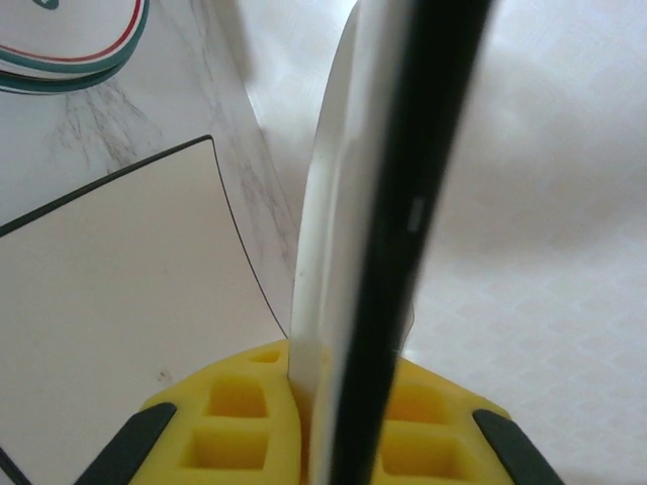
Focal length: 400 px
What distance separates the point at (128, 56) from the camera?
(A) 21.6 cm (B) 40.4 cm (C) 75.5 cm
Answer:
A
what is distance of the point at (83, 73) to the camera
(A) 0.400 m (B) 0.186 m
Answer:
B
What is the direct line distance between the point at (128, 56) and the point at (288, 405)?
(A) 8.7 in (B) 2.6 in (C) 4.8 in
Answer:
A
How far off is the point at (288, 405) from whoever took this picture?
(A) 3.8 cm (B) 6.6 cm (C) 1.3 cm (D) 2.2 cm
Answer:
B
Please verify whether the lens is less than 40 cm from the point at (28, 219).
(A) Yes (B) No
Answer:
A
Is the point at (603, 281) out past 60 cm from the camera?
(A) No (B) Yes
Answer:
A
